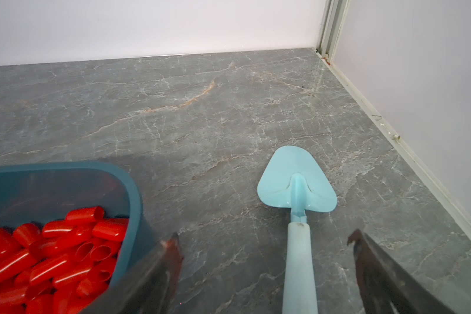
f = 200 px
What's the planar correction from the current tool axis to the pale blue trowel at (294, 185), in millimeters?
right 25 mm / down 30 mm
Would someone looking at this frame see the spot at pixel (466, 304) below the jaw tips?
yes
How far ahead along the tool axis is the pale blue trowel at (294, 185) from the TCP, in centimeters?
approximately 7.7 cm
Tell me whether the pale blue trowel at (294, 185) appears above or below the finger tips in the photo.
above
